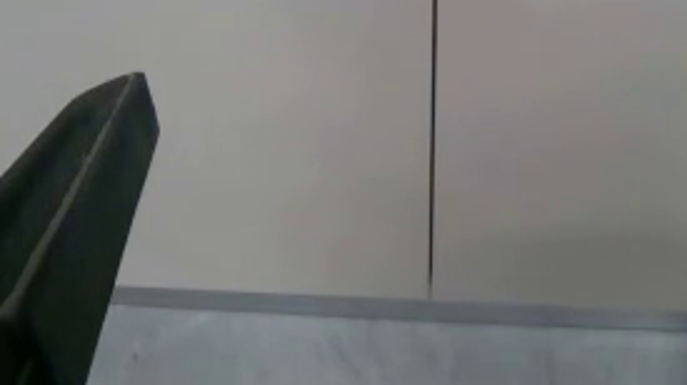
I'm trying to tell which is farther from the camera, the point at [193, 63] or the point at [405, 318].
point at [405, 318]
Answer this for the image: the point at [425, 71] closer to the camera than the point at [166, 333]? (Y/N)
Y
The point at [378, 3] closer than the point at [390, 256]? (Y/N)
Y
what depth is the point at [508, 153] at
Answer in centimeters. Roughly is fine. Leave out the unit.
57
